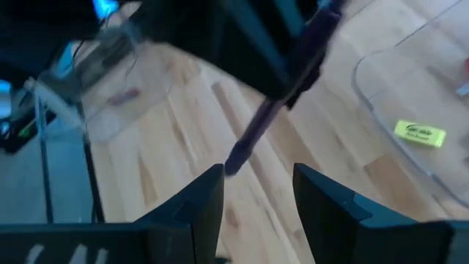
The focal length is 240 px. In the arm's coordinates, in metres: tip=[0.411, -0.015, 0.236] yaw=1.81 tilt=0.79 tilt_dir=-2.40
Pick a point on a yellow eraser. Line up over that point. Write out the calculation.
Yellow eraser: at (422, 134)
Spot straight below the gripper: (325, 195)
Offset right in the image ≈ 0.119 m
Offset up in the image ≈ 0.069 m
Image right, in the arm's axes = (cos(yaw), sin(yaw)) = (cos(1.81), sin(1.81)) = (-0.237, 0.972)
Image up, in the arm's axes = (-sin(yaw), cos(yaw)) = (-0.972, -0.237)
Move = offset right × image right + offset up × image up = 0.119 × (-0.237, 0.972) + 0.069 × (-0.972, -0.237) = (-0.095, 0.099) m
Target = tip + move = (0.411, -0.015) + (-0.095, 0.099) = (0.316, 0.084) m
Distance to move = √((-0.095)² + 0.099²) = 0.137 m
Lined up to begin with (within 0.02 m)? 0.137 ≥ 0.02, so no
